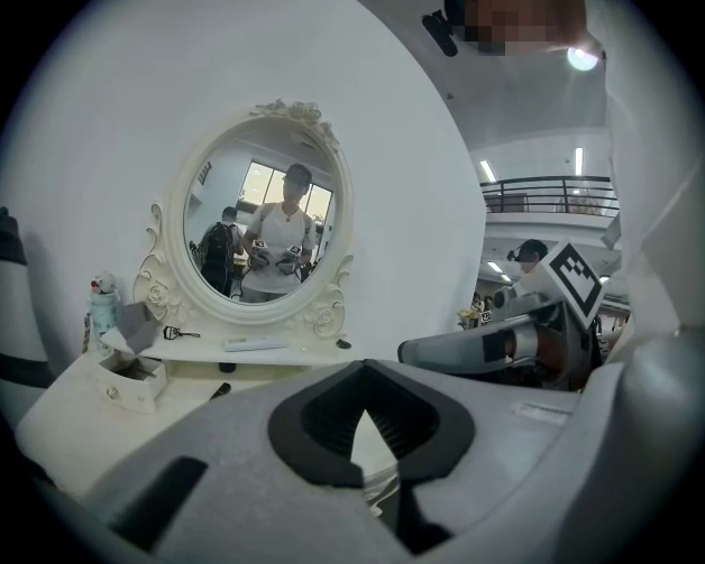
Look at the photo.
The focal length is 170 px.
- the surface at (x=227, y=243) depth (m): 0.426
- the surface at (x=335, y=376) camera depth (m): 0.086
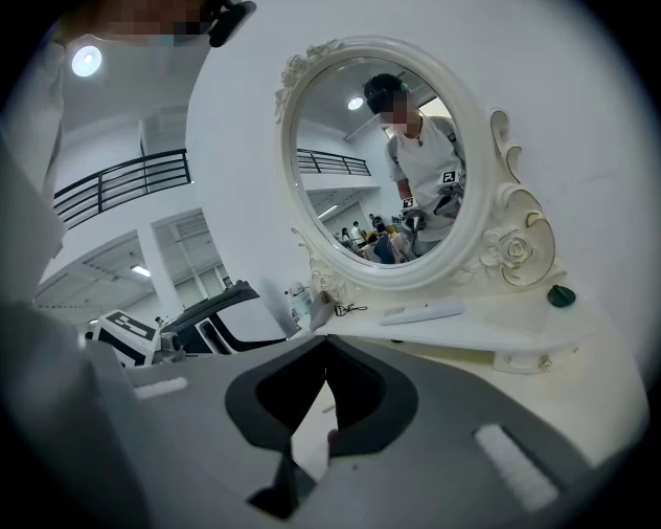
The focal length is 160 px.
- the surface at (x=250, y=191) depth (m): 0.678
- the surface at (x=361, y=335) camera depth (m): 0.367
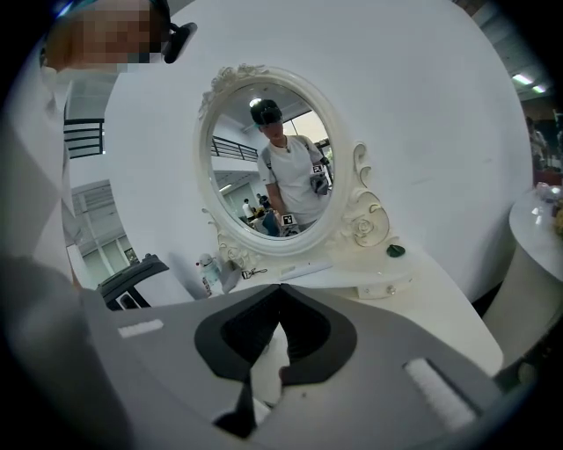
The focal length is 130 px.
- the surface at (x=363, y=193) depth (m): 0.338
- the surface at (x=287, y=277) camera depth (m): 0.414
